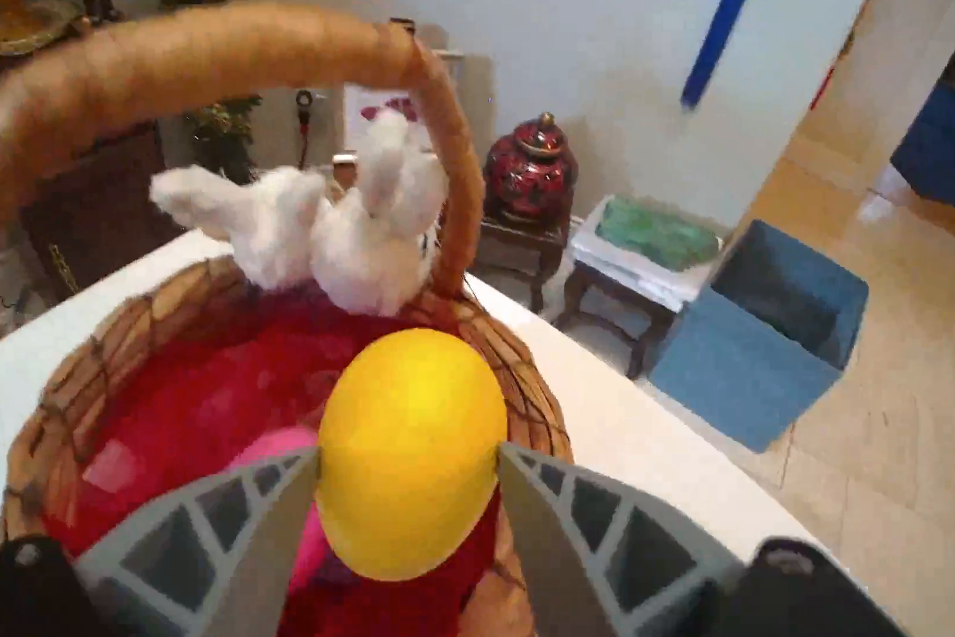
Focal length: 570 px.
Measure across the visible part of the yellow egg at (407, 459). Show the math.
True span ≈ 5.8 cm
Endpoints: (386, 581), (431, 329)
Span in pixels = √((431 − 386)² + (581 − 329)²) = 256 px
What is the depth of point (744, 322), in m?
1.131
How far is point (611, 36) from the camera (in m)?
1.248
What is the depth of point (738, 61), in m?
1.146
